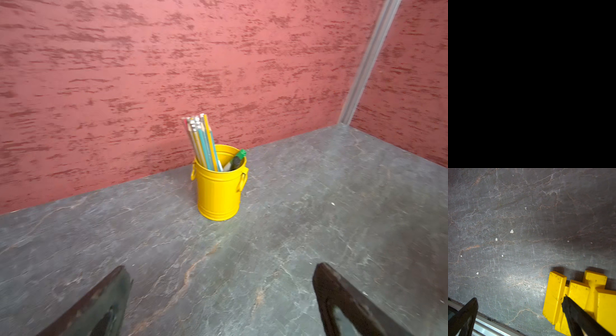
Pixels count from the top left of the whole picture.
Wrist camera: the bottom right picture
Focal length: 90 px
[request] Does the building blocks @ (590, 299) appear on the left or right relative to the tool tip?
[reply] right
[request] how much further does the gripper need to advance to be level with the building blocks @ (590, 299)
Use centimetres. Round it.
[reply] roughly 5 cm
